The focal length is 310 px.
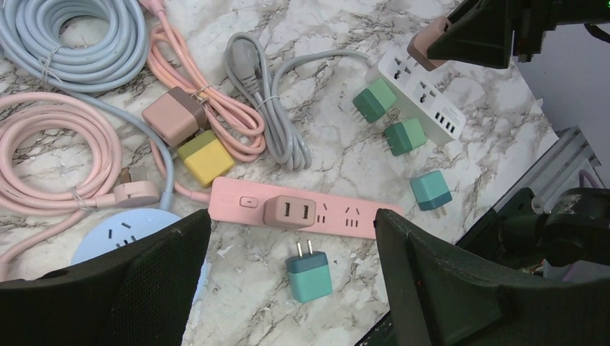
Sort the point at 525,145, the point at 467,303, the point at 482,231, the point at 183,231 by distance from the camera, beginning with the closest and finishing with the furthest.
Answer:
the point at 467,303
the point at 183,231
the point at 482,231
the point at 525,145

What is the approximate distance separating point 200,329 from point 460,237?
0.363 metres

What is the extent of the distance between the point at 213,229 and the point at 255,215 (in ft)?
0.160

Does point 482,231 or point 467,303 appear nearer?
point 467,303

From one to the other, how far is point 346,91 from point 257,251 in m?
0.239

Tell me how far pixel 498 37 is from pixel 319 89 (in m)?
0.203

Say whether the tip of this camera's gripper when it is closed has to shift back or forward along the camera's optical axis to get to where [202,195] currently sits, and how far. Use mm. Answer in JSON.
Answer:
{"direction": "forward", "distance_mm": 161}

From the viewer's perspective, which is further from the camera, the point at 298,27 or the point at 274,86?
the point at 298,27

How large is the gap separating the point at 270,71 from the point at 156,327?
1.115ft

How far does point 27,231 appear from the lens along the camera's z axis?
0.267 m

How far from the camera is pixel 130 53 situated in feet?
0.956

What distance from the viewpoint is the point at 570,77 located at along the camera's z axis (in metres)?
0.565

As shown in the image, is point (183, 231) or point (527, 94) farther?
point (527, 94)

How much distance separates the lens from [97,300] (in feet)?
0.221

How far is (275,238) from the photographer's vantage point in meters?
0.349

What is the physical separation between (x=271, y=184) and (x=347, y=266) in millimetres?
139

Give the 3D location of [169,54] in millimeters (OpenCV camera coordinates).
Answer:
(-153, -135, 342)

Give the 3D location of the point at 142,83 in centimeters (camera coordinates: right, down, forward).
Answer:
(-17.4, -9.8, 32.5)

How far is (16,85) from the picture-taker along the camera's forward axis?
0.284 metres

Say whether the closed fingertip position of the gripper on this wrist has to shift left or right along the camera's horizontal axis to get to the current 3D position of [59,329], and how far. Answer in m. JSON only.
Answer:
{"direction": "left", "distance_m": 0.039}

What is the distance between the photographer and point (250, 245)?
33.7cm

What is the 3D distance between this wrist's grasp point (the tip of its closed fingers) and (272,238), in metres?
0.206

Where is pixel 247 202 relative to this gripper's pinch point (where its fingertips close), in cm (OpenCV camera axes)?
(-5.3, 0.7, 16.5)

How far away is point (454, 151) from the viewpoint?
1.568 feet

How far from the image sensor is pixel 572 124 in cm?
60.3

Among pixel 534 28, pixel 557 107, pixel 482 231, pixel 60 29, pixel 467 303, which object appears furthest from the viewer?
pixel 557 107

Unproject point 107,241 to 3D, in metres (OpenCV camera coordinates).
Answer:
(-0.171, 0.055, 0.264)
